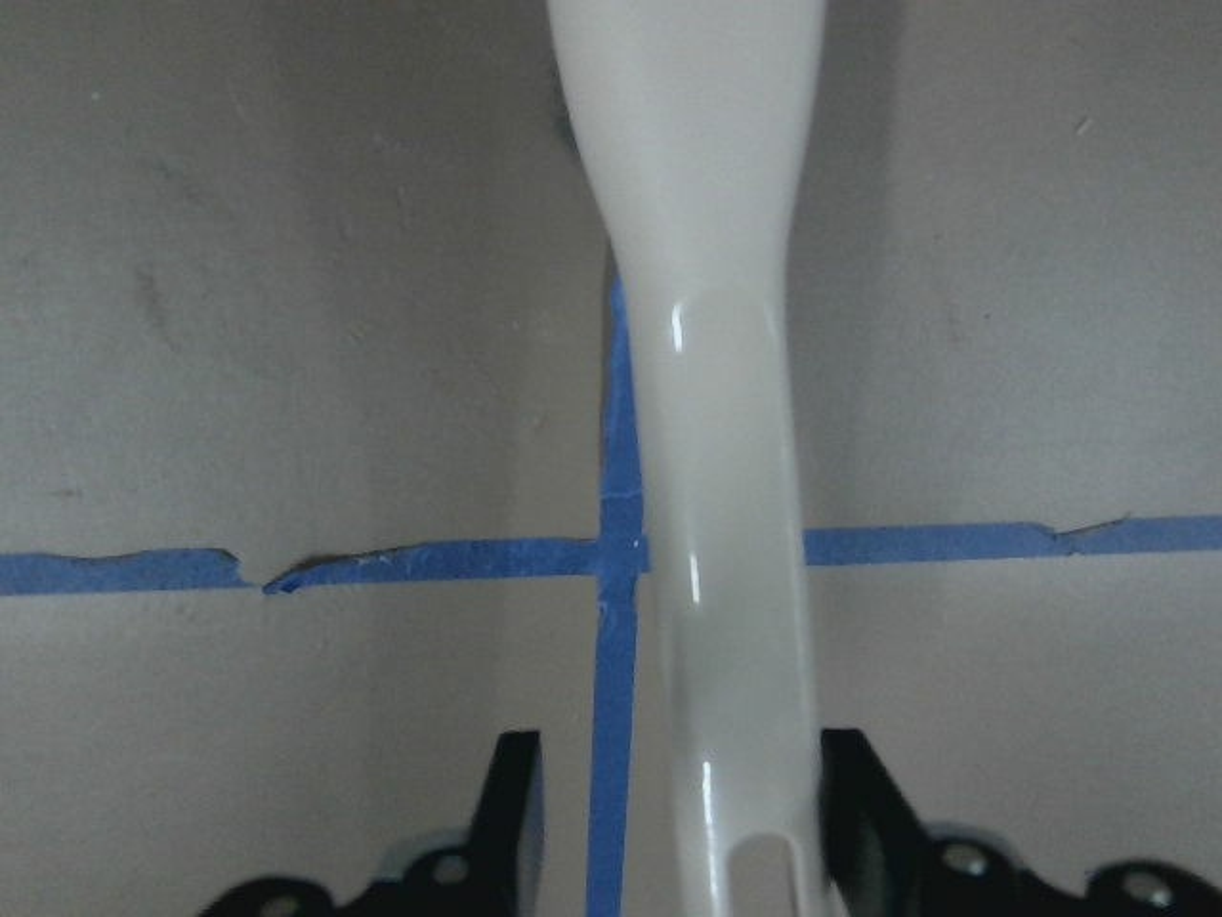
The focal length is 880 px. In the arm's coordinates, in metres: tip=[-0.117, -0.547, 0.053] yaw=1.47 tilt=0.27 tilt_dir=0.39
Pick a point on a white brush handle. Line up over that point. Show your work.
White brush handle: at (690, 94)
Spot straight below the gripper: (682, 784)
Gap right in the image ≈ -0.002 m
Gap up in the image ≈ 0.115 m
Image right, in the arm's axes = (cos(yaw), sin(yaw)) = (cos(1.47), sin(1.47)) = (0.101, 0.995)
Image up, in the arm's axes = (-sin(yaw), cos(yaw)) = (-0.995, 0.101)
Move = gap right × image right + gap up × image up = -0.002 × (0.101, 0.995) + 0.115 × (-0.995, 0.101) = (-0.115, 0.010) m
Goal = tip + move = (-0.117, -0.547) + (-0.115, 0.010) = (-0.232, -0.537) m
Length of the move = √((-0.115)² + 0.010²) = 0.115 m
Lined up before moving (within 0.02 m)? 0.115 ≥ 0.02, so no
